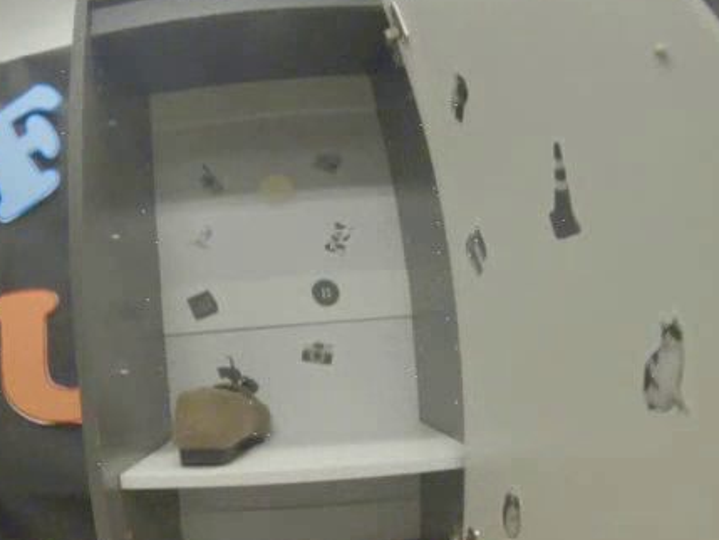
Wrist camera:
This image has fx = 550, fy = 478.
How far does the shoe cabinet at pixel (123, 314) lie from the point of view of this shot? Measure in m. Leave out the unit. 0.553
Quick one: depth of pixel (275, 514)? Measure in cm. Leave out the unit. 67.0
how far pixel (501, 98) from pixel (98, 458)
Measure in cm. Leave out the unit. 47.1
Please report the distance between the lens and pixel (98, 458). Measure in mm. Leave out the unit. 415
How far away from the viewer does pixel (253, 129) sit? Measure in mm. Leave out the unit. 821
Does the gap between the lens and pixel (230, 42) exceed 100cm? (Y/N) N.
